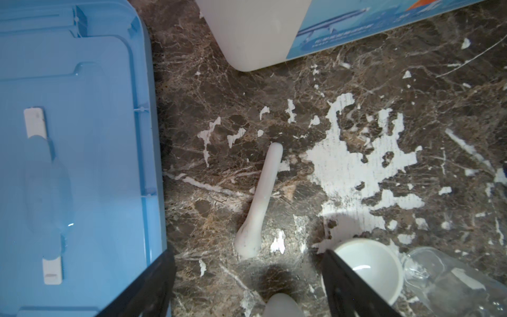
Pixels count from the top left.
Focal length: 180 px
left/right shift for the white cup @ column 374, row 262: 4.3 in right.
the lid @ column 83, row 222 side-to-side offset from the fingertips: 6.3 in left.
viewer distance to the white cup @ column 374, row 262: 5.9 in.
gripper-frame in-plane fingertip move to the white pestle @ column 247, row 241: 0.1 in right / 1.5 in down.
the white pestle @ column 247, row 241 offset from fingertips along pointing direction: 1.7 in.
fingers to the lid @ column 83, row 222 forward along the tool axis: 2.8 in.
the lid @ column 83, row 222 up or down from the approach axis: Down.
